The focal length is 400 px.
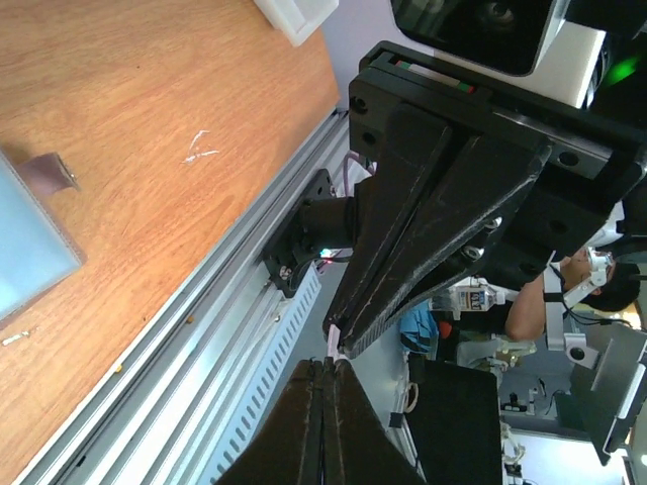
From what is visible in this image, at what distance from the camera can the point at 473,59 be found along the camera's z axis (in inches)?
4.23

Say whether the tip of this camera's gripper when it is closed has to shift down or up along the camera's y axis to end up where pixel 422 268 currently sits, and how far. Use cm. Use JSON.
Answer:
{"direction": "up", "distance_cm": 2.5}

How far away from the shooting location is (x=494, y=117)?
12.4 cm

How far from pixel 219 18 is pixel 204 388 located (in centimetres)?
34.0

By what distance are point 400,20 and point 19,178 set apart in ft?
0.61

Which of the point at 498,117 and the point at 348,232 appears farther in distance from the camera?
the point at 348,232

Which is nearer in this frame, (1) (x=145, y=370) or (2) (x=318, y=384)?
(2) (x=318, y=384)

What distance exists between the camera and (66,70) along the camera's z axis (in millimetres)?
240

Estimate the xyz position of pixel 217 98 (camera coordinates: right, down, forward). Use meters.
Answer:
(-0.096, -0.132, 0.369)

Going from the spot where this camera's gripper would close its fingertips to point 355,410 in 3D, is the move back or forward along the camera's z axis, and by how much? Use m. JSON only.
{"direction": "back", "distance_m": 0.028}

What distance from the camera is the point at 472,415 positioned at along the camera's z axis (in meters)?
1.38

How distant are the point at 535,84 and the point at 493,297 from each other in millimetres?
942

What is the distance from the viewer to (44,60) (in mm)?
229

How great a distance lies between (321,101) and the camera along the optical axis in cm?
58.5

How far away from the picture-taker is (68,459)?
0.749ft

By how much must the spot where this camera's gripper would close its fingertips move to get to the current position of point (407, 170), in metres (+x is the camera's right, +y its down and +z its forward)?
(0.027, -0.056, 0.029)

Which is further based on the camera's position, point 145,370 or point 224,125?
point 224,125

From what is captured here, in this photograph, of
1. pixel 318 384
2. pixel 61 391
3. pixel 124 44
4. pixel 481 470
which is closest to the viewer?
pixel 318 384

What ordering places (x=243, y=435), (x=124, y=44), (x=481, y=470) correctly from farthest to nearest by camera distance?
(x=481, y=470), (x=243, y=435), (x=124, y=44)

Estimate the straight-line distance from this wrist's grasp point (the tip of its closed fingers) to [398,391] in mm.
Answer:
804

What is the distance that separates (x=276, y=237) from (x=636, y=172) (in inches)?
13.43

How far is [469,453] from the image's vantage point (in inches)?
49.11

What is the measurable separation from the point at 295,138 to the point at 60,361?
363 mm

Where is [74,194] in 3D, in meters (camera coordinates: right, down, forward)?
(-0.151, -0.028, 0.240)

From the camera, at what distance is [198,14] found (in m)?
0.35

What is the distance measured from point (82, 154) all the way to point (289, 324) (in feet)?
0.90

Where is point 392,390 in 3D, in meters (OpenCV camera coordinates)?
(0.145, 0.303, 0.790)
